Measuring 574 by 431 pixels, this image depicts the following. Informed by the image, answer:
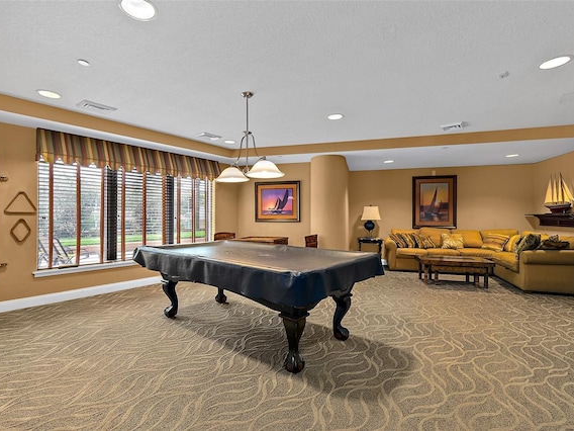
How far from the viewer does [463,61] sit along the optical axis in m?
2.52

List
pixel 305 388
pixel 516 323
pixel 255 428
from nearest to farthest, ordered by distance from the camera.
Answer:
pixel 255 428, pixel 305 388, pixel 516 323

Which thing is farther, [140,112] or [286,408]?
[140,112]

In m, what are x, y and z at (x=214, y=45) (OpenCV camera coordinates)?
(-0.54, -1.27, 2.28)

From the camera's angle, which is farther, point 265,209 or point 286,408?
point 265,209

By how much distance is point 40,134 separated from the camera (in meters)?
3.89

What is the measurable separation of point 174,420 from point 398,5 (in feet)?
9.26

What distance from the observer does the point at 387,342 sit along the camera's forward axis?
288 centimetres

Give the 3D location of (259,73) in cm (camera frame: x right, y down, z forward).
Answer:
(-25, -127, 274)

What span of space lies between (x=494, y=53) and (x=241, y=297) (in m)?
3.88

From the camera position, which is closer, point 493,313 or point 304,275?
point 304,275

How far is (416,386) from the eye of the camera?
214cm

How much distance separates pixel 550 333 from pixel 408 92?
280 cm

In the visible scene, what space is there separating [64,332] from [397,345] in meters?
3.25

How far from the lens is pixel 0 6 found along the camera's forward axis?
184cm

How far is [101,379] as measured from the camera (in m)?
2.20

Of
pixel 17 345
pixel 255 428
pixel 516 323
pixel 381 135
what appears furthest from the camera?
pixel 381 135

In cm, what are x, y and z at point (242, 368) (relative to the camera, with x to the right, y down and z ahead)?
(-36, 121, 240)

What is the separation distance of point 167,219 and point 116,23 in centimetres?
397

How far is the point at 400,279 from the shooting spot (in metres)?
5.54

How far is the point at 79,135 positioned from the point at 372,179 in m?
6.10

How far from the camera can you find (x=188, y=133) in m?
4.78

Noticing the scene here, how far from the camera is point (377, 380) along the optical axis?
7.30 feet
